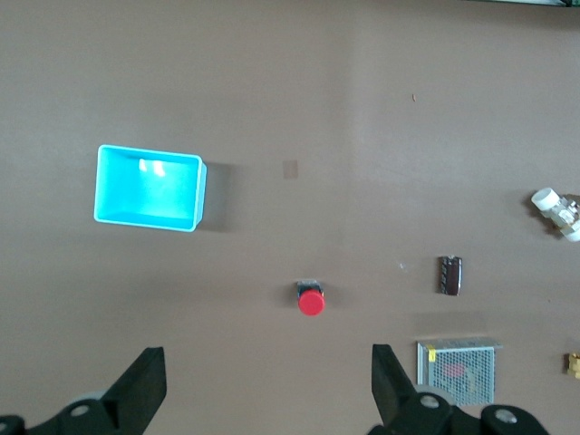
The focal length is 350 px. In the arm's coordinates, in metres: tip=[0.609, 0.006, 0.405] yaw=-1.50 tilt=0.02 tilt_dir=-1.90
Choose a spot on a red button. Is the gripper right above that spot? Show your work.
Red button: pixel (311, 303)
Where the gripper would land: (281, 234)
Gap right in the picture ≈ 0.044 m
Gap up in the picture ≈ -0.093 m
Picture right, in the arm's axes = (cos(yaw), sin(yaw)) = (cos(-1.50), sin(-1.50)) = (0.071, -0.997)
Picture up, in the arm's axes = (-sin(yaw), cos(yaw)) = (0.997, 0.071)
Move = gap right · picture right + gap up · picture up = 0.044 · (0.071, -0.997) + (-0.093) · (0.997, 0.071) = (-0.090, -0.050) m
Target = tip + move = (0.609, 0.006) + (-0.090, -0.050) = (0.519, -0.044) m
Length of the move = √((-0.090)² + (-0.050)²) = 0.103 m
Lined up (within 0.02 m)? 0.103 ≥ 0.02, so no
